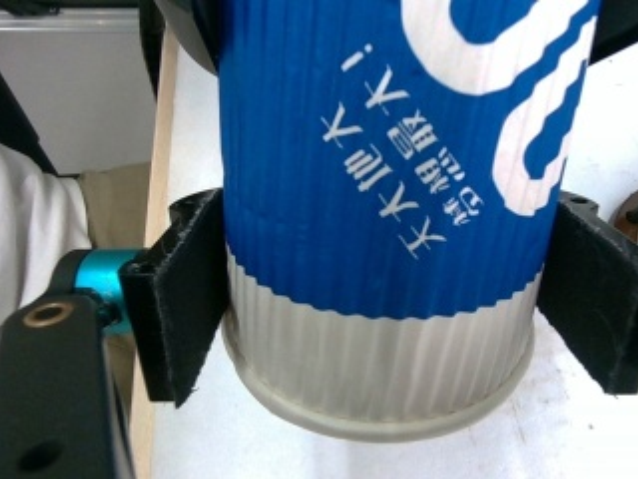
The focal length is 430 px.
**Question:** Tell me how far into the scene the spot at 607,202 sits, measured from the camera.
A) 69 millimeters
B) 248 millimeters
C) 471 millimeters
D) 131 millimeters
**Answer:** B

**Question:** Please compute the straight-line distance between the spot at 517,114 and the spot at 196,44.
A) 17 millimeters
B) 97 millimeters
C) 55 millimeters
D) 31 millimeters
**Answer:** C

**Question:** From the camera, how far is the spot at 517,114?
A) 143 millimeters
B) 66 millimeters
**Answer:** B

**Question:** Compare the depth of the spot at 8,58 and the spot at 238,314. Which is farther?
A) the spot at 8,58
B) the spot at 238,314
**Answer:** A

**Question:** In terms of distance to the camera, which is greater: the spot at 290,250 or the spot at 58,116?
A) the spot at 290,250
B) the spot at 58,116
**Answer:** B

